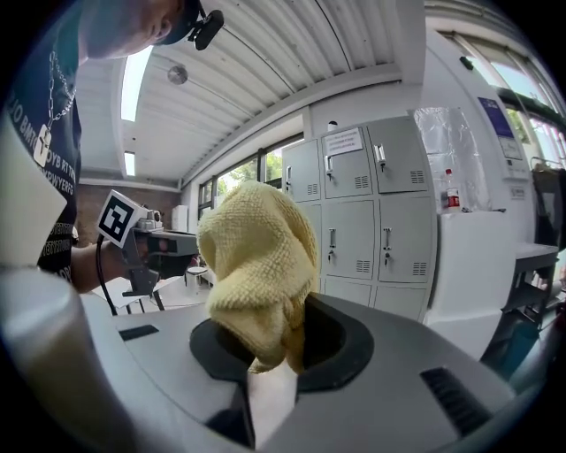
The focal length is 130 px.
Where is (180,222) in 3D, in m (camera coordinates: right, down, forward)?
(-2.887, -0.088, 3.195)

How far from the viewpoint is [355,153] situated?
657 millimetres

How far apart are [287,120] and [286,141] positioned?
0.39 m

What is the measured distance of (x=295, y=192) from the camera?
892 millimetres

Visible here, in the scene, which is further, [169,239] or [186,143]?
[186,143]

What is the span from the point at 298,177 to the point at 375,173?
0.48 meters

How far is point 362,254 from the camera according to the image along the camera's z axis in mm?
643

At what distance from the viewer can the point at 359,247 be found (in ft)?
2.14

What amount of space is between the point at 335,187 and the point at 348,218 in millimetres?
195

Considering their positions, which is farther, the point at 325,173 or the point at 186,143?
the point at 186,143

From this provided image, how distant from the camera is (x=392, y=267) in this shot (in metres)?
0.55

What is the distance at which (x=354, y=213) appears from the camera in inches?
26.49

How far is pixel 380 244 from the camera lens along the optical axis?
23.19 inches

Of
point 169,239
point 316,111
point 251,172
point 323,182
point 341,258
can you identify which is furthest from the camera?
point 251,172

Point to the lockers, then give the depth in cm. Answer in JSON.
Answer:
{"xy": [363, 213], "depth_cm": 64.6}

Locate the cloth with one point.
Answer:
(261, 265)

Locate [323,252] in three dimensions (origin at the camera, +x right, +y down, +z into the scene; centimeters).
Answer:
(23.3, 16.1, 77.2)

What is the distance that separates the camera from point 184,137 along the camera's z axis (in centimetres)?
184.1

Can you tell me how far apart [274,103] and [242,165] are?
1.33 m
